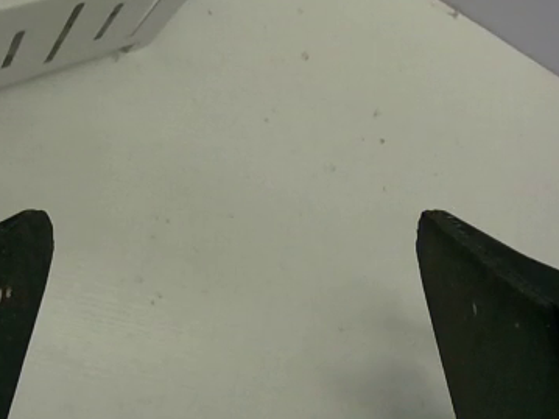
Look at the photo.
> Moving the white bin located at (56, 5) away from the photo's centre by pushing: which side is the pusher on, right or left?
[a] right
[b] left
a
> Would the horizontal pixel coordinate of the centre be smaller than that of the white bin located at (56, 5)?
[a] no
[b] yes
a
